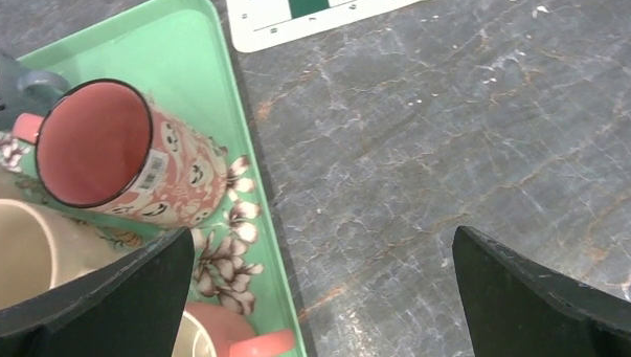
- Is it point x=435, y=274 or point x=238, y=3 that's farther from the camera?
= point x=238, y=3
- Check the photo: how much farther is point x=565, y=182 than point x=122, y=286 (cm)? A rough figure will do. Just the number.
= 23
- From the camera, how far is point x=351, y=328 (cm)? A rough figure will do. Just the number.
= 34
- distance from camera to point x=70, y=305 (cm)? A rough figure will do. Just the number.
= 9
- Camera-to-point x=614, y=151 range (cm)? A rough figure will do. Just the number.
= 33
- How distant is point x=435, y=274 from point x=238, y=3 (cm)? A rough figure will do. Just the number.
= 31
